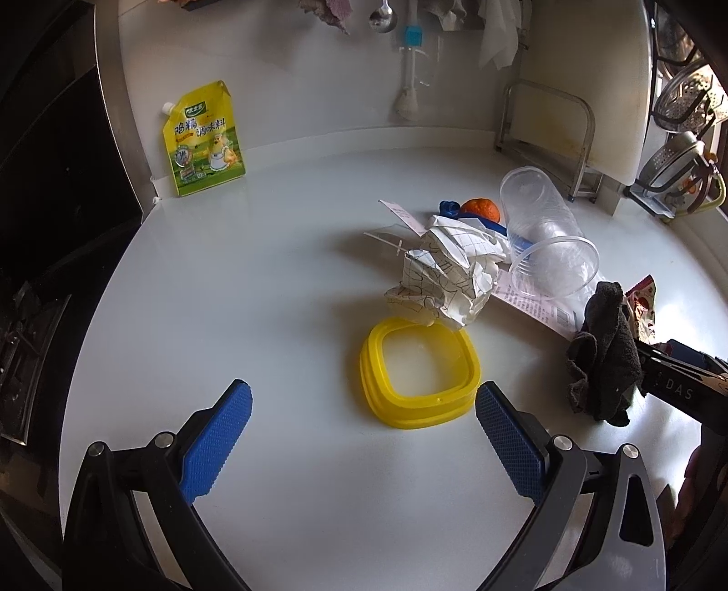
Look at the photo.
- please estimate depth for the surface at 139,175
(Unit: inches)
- 12.4 inches.
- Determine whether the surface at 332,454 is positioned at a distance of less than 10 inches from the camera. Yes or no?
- Yes.
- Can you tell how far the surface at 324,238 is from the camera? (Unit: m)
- 0.259 metres.
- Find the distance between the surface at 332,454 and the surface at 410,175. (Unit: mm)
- 353 millimetres.
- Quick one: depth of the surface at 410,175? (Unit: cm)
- 35.8 centimetres.
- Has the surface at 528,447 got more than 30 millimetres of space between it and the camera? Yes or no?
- Yes.
